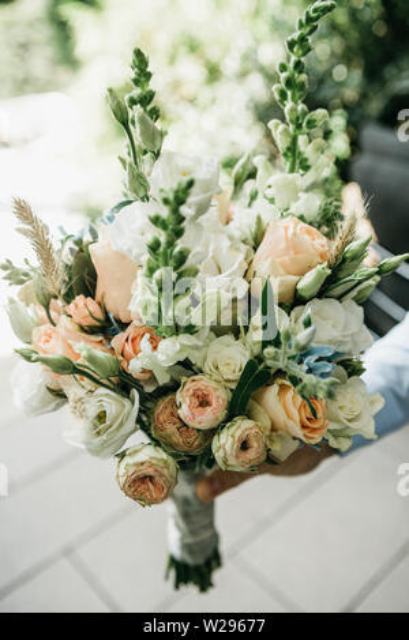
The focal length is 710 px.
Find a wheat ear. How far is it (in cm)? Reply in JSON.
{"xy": [40, 245], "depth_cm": 55.9}
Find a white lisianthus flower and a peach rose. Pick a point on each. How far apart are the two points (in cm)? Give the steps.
White lisianthus flower: pixel (336, 324), depth ≈ 58.4 cm
Peach rose: pixel (288, 255), depth ≈ 58.0 cm
Gap across the image ≈ 7.0 cm
Depth gap = 58.4 - 58.0 = 0.4 cm
Distance = √(gap across the image² + depth gap²) = √(7.0² + 0.4²) = 7.0 cm
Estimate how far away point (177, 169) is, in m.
0.520
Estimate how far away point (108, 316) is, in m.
0.628
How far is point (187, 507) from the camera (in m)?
0.826
